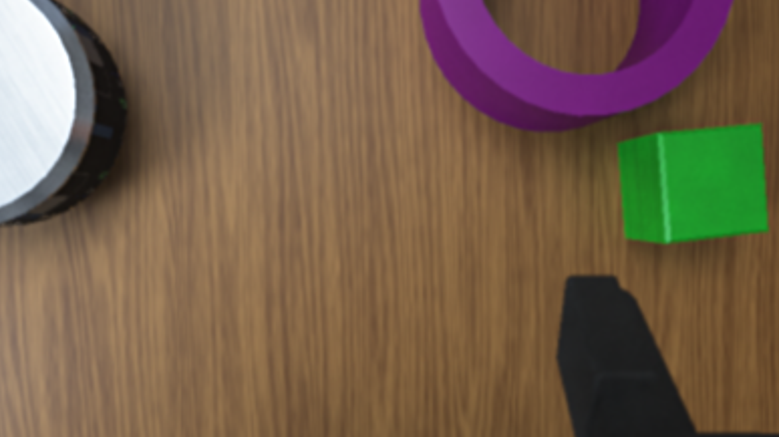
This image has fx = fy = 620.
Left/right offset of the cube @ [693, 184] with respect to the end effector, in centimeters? Right 11.7 centimeters
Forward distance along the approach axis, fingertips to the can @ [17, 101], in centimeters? 10.4 centimeters
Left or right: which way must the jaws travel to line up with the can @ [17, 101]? Left
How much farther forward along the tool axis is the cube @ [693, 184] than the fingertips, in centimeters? 11.2 centimeters
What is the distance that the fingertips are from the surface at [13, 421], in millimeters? 190 millimeters
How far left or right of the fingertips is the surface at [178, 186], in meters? Left 0.071 meters
